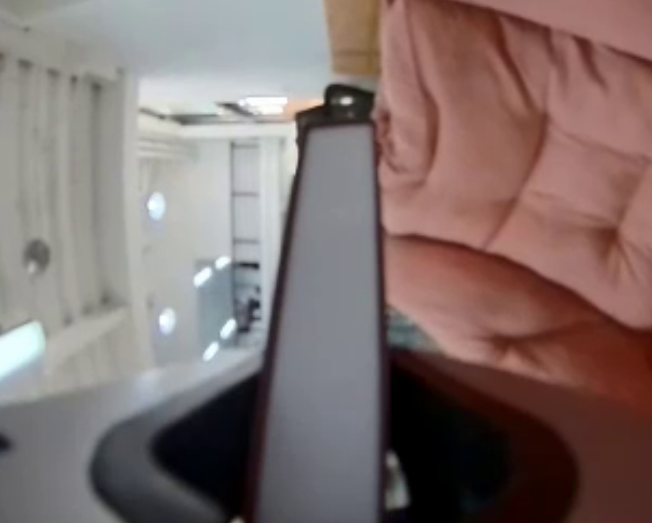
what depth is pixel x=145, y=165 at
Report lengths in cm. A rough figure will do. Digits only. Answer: 542
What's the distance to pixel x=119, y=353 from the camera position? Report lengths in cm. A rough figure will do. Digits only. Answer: 261
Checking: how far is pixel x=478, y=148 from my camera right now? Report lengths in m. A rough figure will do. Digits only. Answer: 0.36
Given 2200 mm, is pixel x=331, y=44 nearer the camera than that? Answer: Yes.
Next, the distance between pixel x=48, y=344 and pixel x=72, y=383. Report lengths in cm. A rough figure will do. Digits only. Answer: 52
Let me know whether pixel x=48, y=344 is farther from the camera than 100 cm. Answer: Yes.
